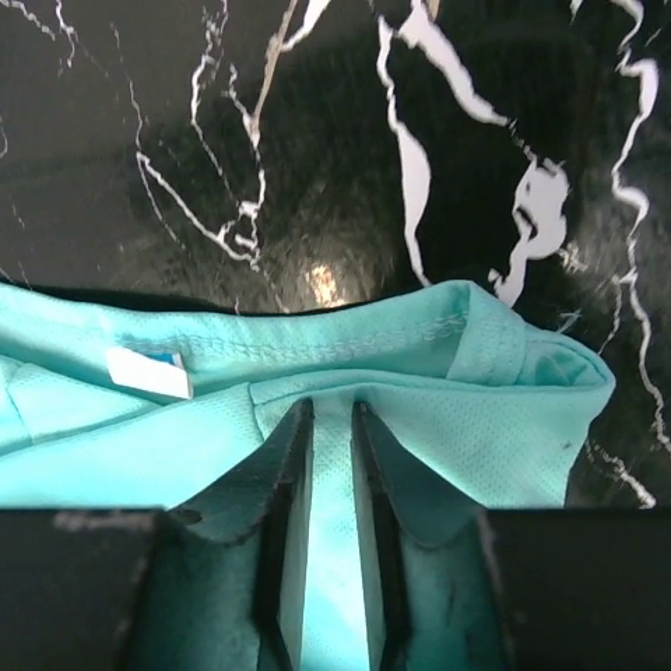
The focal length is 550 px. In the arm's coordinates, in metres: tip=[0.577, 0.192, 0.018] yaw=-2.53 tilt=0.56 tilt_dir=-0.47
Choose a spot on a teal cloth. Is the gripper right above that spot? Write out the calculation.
Teal cloth: pixel (6, 413)
Spot straight below the gripper: (330, 412)
Gap right in the image ≈ -0.104 m
Gap up in the image ≈ -0.010 m
Image right, in the arm's axes = (cos(yaw), sin(yaw)) = (cos(-2.53), sin(-2.53)) = (-0.819, -0.574)
Image up, in the arm's axes = (-sin(yaw), cos(yaw)) = (0.574, -0.819)
Move = gap right · image right + gap up · image up = -0.104 · (-0.819, -0.574) + (-0.010) · (0.574, -0.819) = (0.079, 0.068) m
Goal = tip + move = (0.577, 0.192) + (0.079, 0.068) = (0.656, 0.260) m
Distance to move = √(0.079² + 0.068²) = 0.104 m
Lined up (within 0.02 m)? 0.104 ≥ 0.02, so no
